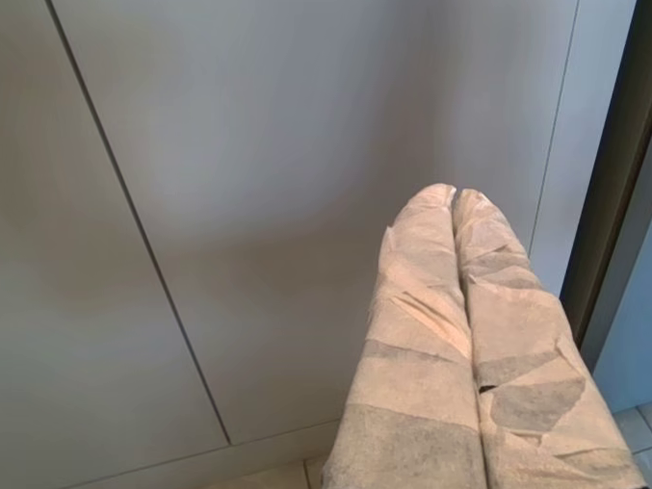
The surface at (222, 363) appears at a camera distance of 33.6 inches.
The distance between the lens and the surface at (386, 25) is 22.4 inches.
When the surface at (239, 290) and the surface at (298, 46) are compared by distance to the camera, the closer is the surface at (298, 46).
